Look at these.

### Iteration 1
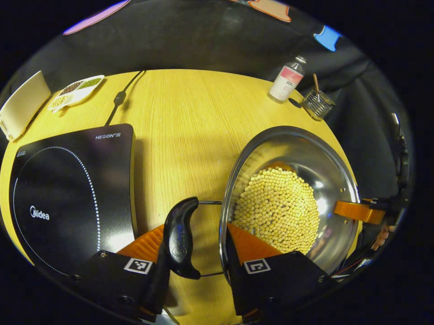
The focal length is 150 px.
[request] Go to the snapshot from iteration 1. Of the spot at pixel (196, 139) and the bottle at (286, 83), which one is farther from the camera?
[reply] The bottle at (286, 83).
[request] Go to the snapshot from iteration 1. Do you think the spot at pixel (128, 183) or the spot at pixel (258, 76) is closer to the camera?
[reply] Closer: the spot at pixel (128, 183)

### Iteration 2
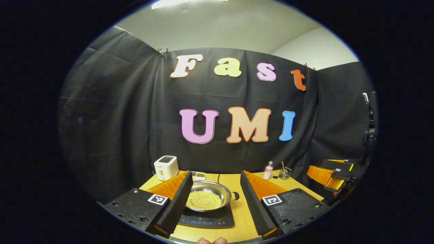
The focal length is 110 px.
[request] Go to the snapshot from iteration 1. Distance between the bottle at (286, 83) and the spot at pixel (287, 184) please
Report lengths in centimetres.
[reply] Roughly 29.9cm.
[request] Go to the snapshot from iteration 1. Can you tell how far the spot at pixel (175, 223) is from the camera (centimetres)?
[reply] Approximately 9.7cm.
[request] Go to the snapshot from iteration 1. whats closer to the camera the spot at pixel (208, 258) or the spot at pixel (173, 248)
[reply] The nearer one is the spot at pixel (173, 248).
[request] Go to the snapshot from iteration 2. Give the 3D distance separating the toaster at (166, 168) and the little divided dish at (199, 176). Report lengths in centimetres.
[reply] ~28.1cm
